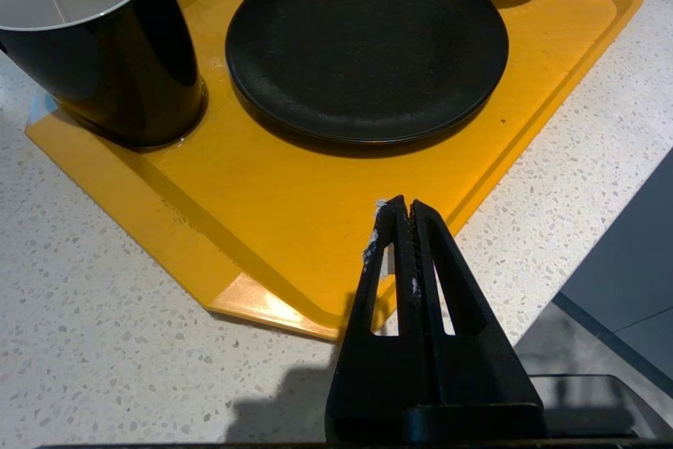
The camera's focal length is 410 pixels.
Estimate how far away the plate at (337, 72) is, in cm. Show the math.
Real size ≈ 19.0 cm
Edge pixels: (230, 72), (503, 72)
Size in the image = 503 - 230 = 273 px
Depth = focal length * real size / size in the image = 410 * 19.0 / 273 = 28.5 cm
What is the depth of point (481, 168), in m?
0.267
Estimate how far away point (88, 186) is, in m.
0.229
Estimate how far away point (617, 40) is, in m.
0.329
